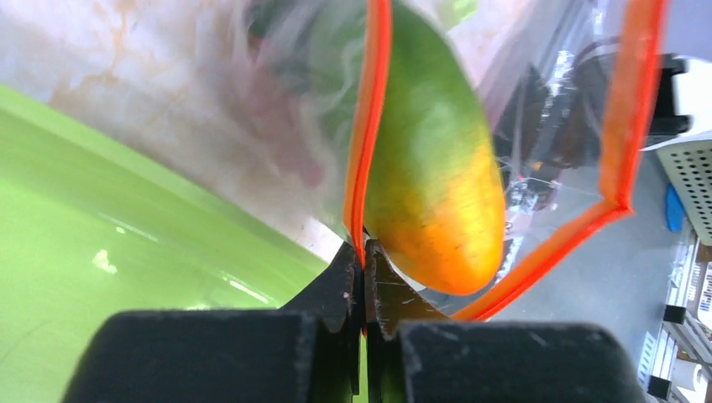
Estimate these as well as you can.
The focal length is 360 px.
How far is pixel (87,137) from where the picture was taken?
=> About 14.6 centimetres.
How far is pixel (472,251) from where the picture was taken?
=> About 12.3 centimetres.
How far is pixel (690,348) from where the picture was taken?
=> About 61.2 centimetres.
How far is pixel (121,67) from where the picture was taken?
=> About 22.1 centimetres.
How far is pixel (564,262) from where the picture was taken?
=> About 45.9 centimetres.
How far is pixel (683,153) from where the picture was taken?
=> About 57.0 centimetres.
